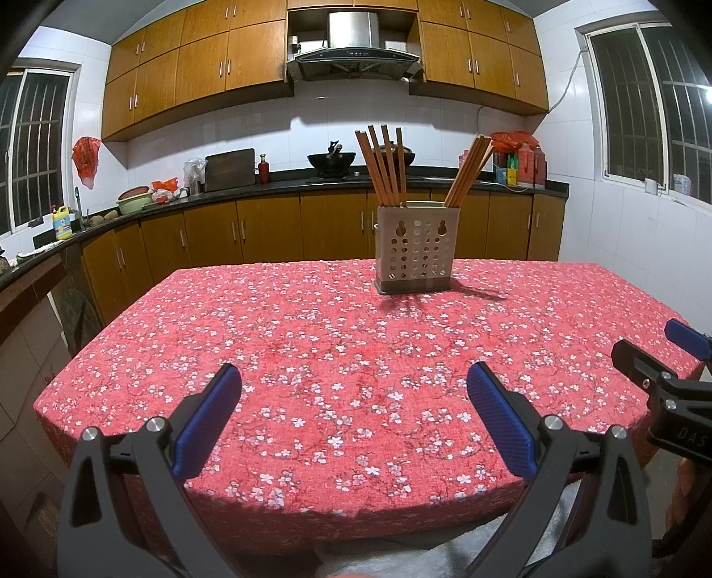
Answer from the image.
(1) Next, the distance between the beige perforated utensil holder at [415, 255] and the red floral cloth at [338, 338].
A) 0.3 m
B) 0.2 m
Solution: B)
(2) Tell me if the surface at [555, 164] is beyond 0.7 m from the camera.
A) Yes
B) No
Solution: A)
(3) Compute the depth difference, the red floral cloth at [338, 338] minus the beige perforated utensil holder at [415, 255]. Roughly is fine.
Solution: -0.1 m
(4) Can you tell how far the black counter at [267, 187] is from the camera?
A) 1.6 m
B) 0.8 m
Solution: A)
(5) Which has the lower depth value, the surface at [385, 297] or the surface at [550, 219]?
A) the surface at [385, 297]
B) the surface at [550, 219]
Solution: A)
